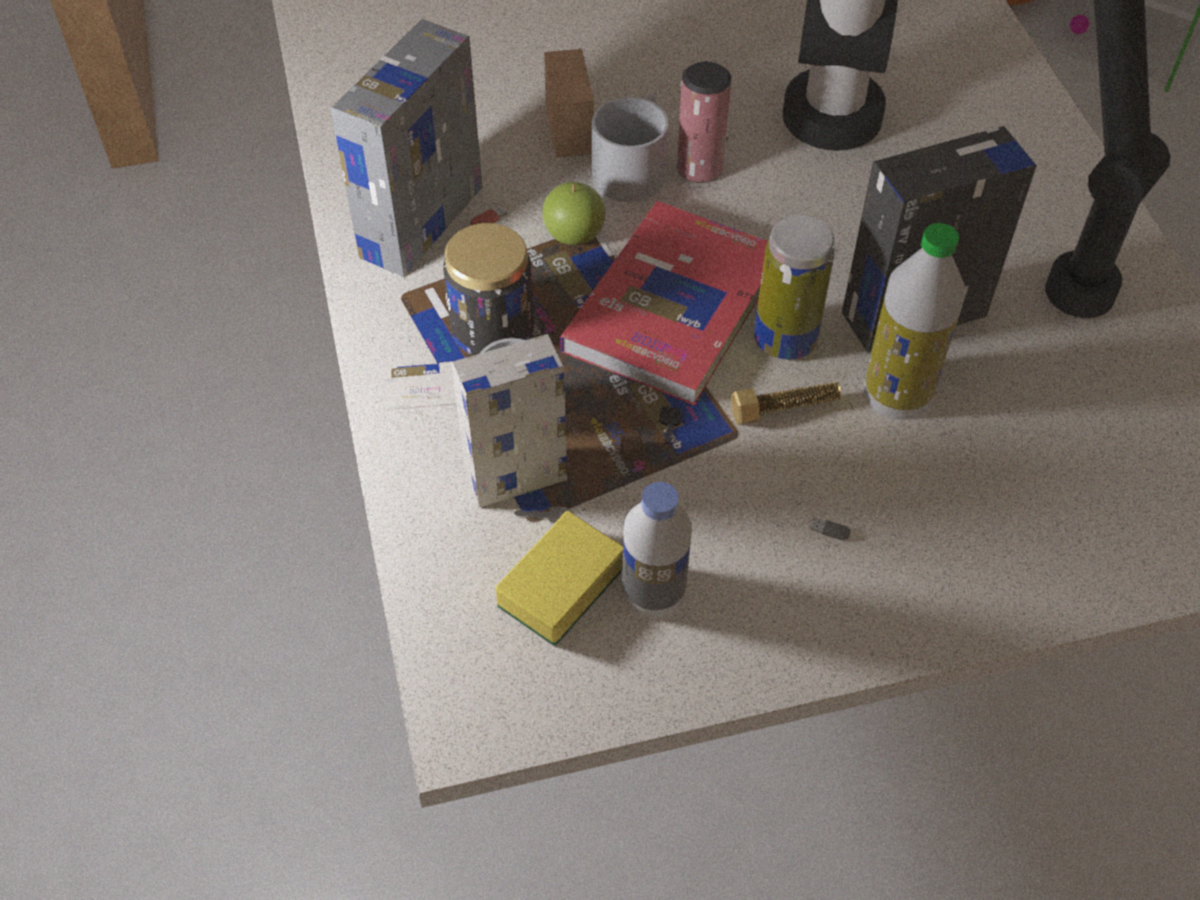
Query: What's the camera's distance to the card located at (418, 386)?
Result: 1.43m
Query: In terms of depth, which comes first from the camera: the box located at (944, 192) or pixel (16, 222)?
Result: the box located at (944, 192)
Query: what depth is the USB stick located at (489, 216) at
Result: 1.56m
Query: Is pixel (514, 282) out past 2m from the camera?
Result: no
